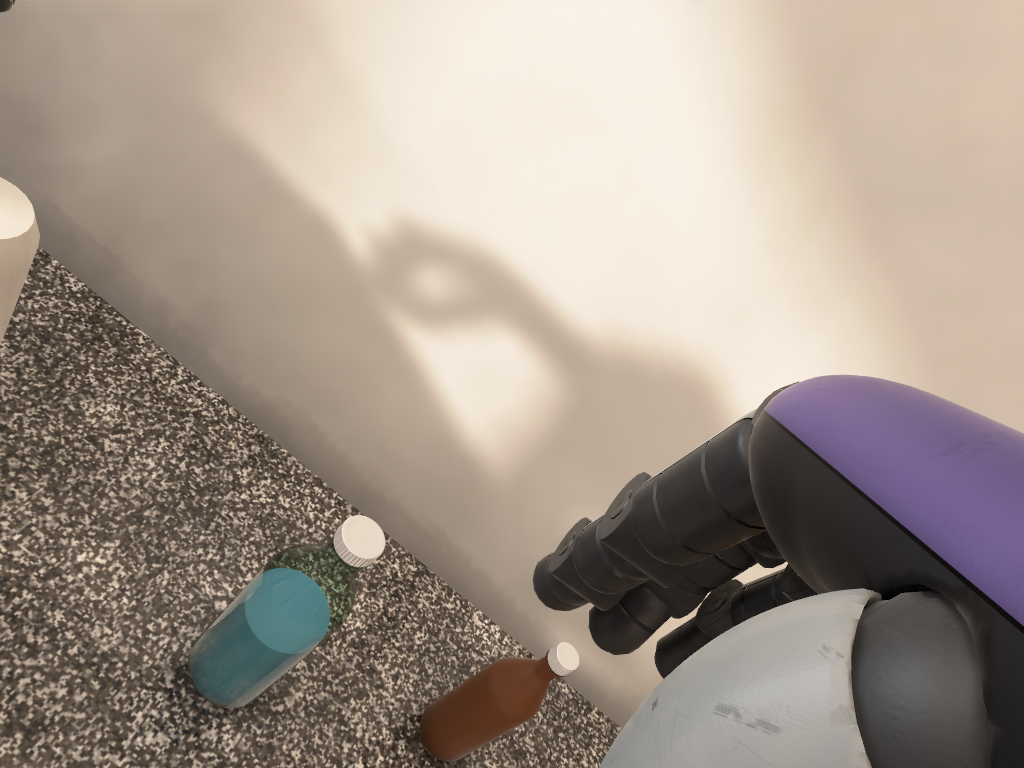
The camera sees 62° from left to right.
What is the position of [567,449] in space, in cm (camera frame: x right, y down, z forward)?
(7.0, 8.3, 108.0)

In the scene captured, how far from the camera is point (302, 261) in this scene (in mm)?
1064

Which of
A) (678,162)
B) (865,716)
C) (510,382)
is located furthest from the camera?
(510,382)

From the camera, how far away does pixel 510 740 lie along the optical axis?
1061 mm

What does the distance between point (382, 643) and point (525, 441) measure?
0.30 meters

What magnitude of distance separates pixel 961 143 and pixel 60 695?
965 mm

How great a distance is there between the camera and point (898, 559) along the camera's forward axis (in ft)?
0.43

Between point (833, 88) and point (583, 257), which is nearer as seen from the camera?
point (833, 88)

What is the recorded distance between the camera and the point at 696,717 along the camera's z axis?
127 mm

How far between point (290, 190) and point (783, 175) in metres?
0.56

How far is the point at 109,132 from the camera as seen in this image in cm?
105.9

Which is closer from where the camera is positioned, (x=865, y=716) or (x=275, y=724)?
(x=865, y=716)

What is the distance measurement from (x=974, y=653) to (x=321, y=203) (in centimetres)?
97.7

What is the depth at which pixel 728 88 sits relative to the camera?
80.0cm

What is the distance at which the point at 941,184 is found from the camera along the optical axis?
78.3cm

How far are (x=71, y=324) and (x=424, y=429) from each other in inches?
17.72

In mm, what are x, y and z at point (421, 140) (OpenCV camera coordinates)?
(-99, -265, 928)

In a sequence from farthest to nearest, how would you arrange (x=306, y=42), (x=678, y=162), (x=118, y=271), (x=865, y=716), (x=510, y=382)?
(x=118, y=271)
(x=510, y=382)
(x=306, y=42)
(x=678, y=162)
(x=865, y=716)

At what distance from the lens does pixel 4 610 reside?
808 mm

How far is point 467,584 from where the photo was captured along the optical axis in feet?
4.17

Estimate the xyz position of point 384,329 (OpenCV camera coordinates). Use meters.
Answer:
(-0.161, -0.069, 1.077)

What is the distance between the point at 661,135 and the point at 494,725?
2.092 ft

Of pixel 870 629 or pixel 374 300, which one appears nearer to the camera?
pixel 870 629
